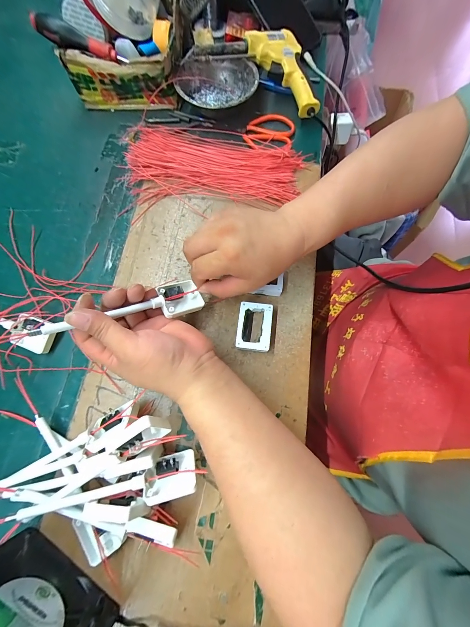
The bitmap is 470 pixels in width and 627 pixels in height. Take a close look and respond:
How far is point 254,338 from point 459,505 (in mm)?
220

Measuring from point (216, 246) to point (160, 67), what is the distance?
1.072 ft

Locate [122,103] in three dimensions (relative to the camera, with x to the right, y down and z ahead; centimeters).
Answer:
(-18.1, -34.0, 41.2)

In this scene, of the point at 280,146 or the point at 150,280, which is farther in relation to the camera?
the point at 280,146

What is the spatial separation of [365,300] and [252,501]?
293 mm

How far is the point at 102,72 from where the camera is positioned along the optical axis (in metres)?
0.370

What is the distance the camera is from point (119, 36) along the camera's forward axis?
37.3cm

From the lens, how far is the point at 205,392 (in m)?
0.222

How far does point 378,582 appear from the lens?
16.3 cm

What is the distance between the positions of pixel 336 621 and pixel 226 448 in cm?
12.6

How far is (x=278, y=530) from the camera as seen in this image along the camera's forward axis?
7.18 inches

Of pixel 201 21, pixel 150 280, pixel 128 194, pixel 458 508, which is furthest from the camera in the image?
pixel 201 21

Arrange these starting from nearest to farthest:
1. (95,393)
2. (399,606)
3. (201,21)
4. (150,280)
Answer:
(399,606) → (95,393) → (150,280) → (201,21)

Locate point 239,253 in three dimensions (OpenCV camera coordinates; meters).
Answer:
(0.005, -0.056, 0.237)

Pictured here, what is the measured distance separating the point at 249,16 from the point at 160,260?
1.554ft

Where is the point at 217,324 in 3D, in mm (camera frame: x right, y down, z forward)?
(-21, 14, 311)

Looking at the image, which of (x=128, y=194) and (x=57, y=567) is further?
(x=128, y=194)

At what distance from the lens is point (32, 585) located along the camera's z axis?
20.6 centimetres

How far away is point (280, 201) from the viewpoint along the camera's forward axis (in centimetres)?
35.3

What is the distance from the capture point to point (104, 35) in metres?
0.383

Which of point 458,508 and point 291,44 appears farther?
point 291,44

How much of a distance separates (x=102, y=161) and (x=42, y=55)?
267mm

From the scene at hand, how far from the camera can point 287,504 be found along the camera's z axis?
0.189 meters
